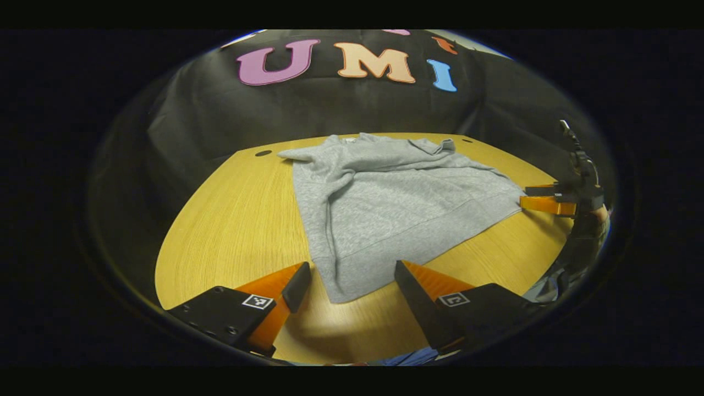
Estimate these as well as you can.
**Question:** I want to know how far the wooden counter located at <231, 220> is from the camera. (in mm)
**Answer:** The depth is 215 mm.

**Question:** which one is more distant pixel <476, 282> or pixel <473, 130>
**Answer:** It would be pixel <473, 130>.

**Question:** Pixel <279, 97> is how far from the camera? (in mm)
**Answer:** Roughly 495 mm from the viewpoint.

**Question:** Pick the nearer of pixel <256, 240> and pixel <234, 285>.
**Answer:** Pixel <234, 285> is closer to the camera.

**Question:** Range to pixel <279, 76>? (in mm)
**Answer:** 435 mm.

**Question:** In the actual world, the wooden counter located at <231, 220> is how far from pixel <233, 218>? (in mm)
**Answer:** Close to 5 mm.

